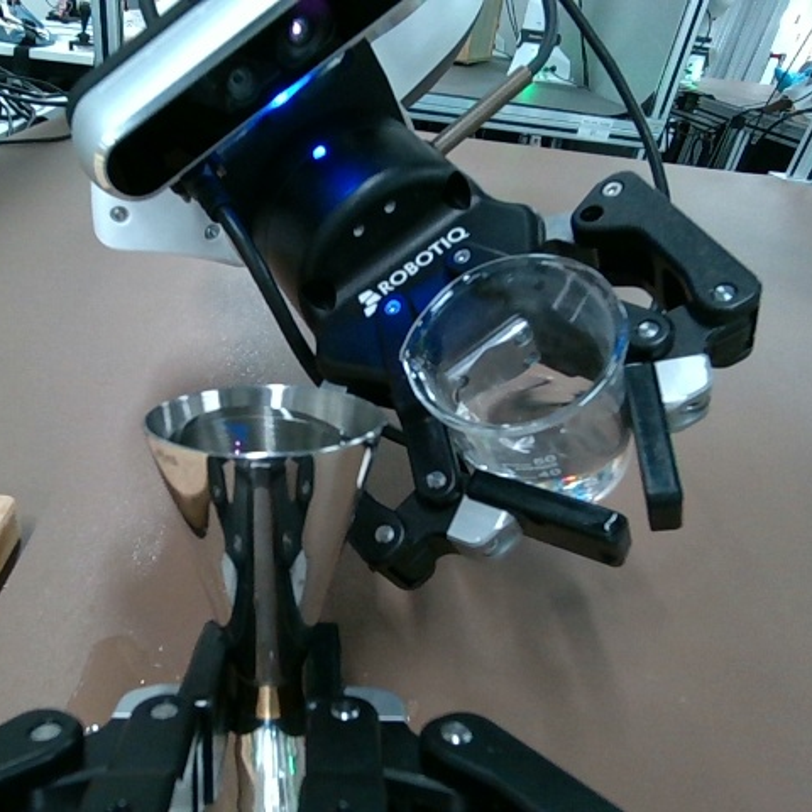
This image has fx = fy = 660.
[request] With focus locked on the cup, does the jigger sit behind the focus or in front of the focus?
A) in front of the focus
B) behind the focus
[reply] A
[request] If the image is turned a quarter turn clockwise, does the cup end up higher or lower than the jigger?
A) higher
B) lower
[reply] B
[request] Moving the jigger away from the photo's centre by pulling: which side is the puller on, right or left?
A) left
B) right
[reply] A
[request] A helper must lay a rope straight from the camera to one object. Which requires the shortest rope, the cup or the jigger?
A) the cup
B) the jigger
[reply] B
